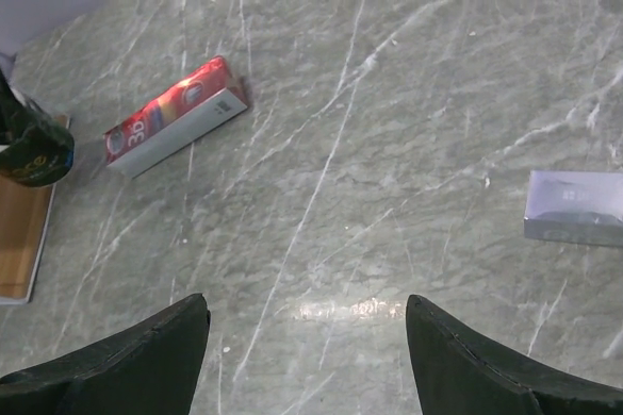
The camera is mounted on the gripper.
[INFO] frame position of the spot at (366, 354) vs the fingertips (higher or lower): lower
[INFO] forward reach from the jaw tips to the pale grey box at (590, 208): 118 millimeters
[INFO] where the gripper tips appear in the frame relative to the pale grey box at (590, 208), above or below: below
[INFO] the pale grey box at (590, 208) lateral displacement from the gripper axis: right 182 millimeters
